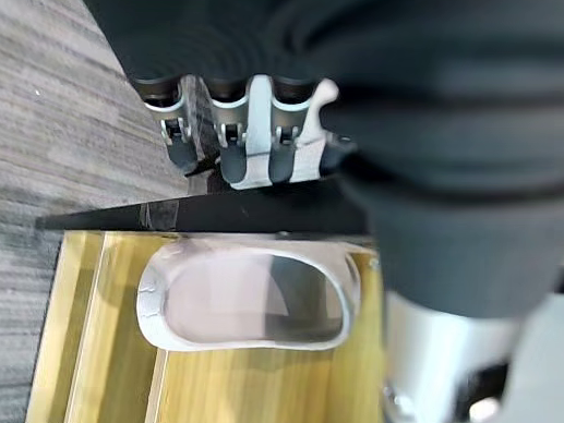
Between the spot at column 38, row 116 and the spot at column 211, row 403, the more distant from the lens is the spot at column 38, row 116.
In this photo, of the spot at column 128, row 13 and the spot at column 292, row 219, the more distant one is the spot at column 292, row 219.
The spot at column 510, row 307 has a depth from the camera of 6.4 centimetres.
